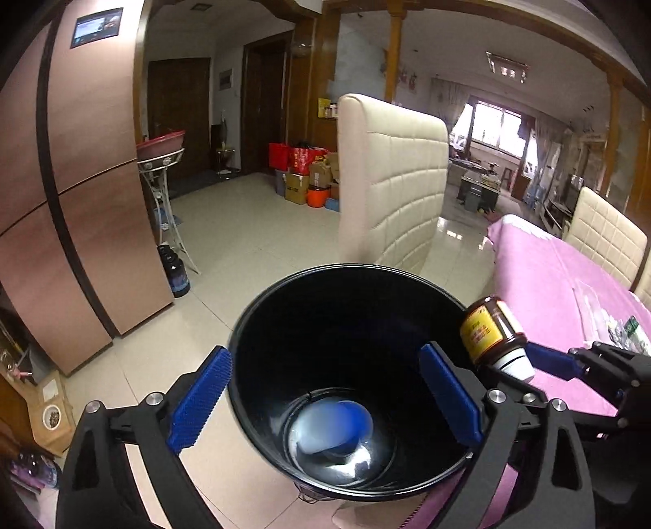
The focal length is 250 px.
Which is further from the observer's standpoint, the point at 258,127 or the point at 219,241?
the point at 258,127

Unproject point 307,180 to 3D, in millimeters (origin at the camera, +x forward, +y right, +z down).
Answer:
(2328, -179, -951)

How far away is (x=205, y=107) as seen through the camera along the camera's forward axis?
2819mm

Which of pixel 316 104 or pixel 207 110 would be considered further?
pixel 207 110

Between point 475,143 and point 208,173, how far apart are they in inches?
214.41

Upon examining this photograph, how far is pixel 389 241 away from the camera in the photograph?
41.7 centimetres

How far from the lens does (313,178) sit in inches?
88.86

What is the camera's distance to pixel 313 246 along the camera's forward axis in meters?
1.816

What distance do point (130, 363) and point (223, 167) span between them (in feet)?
10.566

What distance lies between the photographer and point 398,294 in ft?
0.862

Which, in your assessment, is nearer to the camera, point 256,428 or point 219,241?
point 256,428

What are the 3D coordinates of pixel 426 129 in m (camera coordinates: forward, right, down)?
(0.413, 0.203, -0.298)

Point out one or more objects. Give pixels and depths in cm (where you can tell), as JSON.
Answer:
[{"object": "blue-and-white cup", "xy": [331, 431]}, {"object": "black bin", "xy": [285, 326], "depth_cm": 24.7}, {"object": "cream chair", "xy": [391, 183], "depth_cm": 34.7}]

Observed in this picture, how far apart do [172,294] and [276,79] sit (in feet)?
10.409

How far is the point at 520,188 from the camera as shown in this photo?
156.91 inches

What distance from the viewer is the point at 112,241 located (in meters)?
0.768

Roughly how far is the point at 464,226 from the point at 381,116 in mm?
2556

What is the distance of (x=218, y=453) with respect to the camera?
25.61 inches
